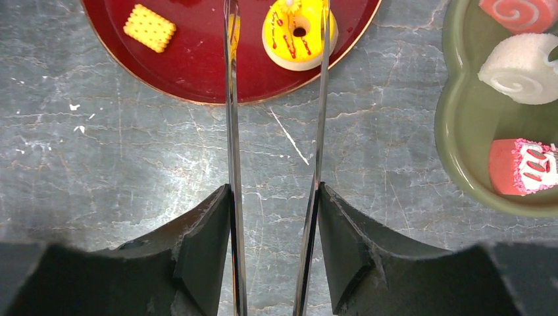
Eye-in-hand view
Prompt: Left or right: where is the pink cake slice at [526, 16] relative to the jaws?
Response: Right

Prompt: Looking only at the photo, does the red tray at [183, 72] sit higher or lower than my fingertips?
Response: Higher

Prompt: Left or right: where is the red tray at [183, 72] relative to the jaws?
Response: Left

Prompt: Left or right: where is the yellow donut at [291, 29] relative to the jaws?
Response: Right

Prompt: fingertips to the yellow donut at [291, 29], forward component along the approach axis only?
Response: 16.9 cm

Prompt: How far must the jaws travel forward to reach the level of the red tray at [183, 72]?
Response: 16.7 cm

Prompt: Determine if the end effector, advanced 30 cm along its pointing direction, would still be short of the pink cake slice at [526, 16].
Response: No

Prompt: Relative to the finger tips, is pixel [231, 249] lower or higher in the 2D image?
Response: Lower

